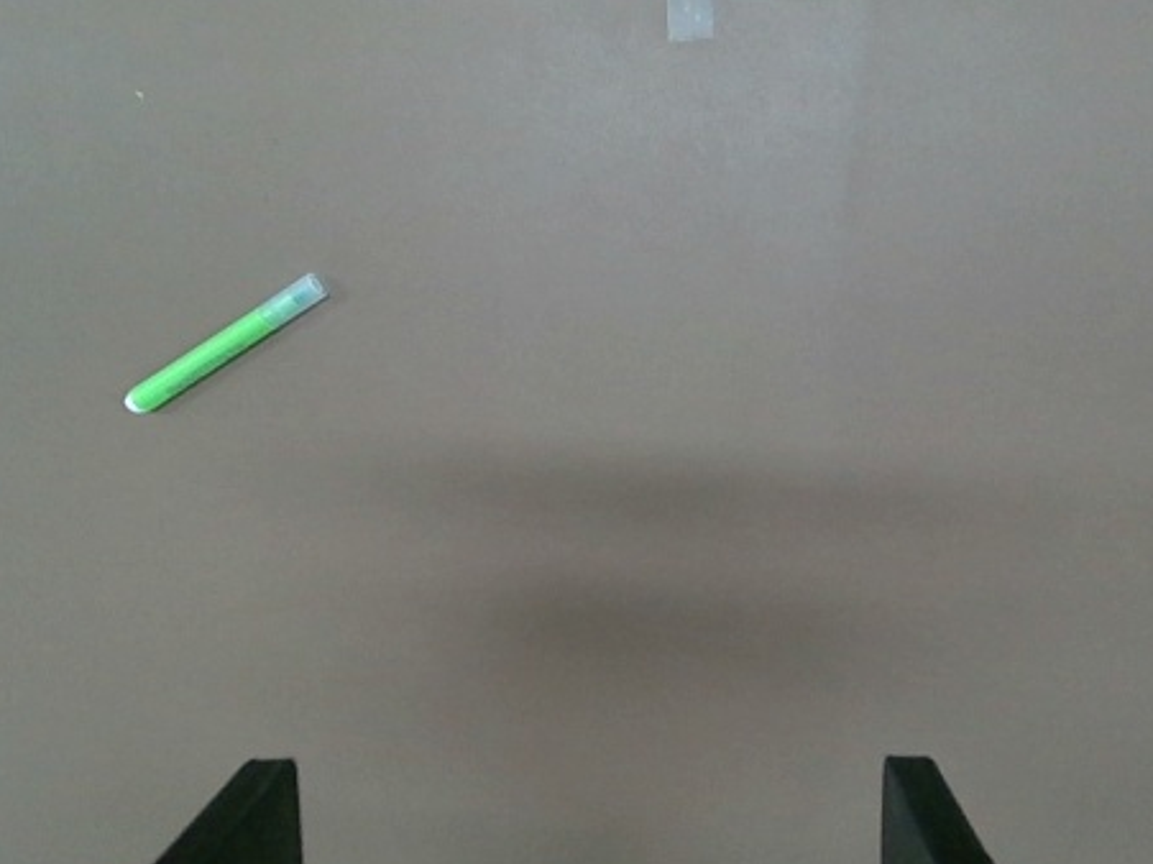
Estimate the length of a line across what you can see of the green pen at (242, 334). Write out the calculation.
Real span ~ 13.5 cm
Opposite edges: (128, 410), (322, 282)
Span in pixels = sqrt((322 - 128)**2 + (410 - 282)**2) = 232 px
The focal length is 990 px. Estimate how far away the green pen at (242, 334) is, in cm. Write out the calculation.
Distance from the camera = focal length * real span / span in pixels = 990 * 13.5 / 232 = 57.6 cm
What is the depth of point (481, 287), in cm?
54.5
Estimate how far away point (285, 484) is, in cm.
56.9
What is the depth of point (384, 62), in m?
0.529
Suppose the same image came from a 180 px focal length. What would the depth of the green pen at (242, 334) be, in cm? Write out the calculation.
Distance from the camera = focal length * real span / span in pixels = 180 * 13.5 / 232 = 10.5 cm
